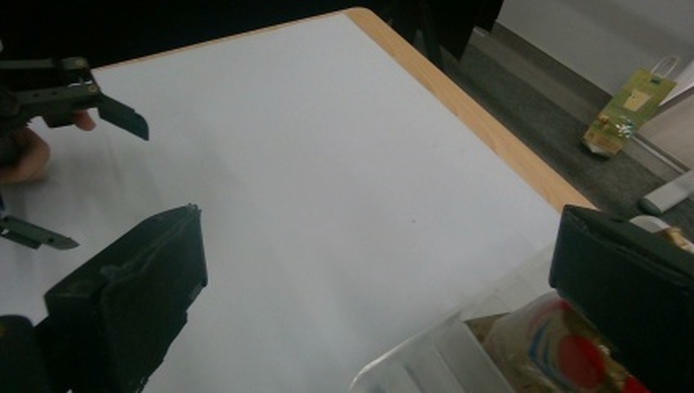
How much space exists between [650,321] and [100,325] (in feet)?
0.302

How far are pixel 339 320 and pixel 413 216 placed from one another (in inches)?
4.61

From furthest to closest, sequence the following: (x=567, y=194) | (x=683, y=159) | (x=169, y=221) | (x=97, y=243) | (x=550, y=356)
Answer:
1. (x=683, y=159)
2. (x=567, y=194)
3. (x=97, y=243)
4. (x=550, y=356)
5. (x=169, y=221)

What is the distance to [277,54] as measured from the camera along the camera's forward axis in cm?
46.3

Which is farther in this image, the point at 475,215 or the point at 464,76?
the point at 464,76

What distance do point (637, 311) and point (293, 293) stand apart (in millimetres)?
245

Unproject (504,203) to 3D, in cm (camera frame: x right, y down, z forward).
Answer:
(15.4, 0.8, 34.5)

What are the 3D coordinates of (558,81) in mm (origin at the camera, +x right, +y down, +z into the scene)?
(873, -473, 1451)

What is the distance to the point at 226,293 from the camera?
11.05 inches

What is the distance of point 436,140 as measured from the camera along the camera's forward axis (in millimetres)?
391

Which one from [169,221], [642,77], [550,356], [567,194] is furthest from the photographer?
[642,77]

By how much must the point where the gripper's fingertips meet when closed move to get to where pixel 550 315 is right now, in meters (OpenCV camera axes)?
(0.068, 0.038, 0.021)

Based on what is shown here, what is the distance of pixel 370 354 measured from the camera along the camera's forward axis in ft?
0.853

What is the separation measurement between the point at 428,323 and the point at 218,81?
0.355m

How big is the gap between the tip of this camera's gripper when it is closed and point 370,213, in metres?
0.219

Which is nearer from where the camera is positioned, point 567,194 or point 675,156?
point 567,194

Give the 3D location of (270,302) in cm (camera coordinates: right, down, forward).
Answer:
(-5.9, 8.3, 27.9)

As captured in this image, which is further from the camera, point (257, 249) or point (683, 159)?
point (683, 159)

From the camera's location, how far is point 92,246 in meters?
0.297

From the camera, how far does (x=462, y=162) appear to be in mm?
373

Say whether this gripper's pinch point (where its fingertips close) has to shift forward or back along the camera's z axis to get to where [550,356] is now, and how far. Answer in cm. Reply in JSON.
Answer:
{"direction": "forward", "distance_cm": 1.9}

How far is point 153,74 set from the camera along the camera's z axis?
1.396ft

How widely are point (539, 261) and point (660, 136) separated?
144.5 cm

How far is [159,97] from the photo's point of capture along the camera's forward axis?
1.325ft

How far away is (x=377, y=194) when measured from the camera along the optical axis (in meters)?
0.344

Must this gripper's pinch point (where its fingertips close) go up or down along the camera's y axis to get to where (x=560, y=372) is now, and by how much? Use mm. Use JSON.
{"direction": "down", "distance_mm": 58}
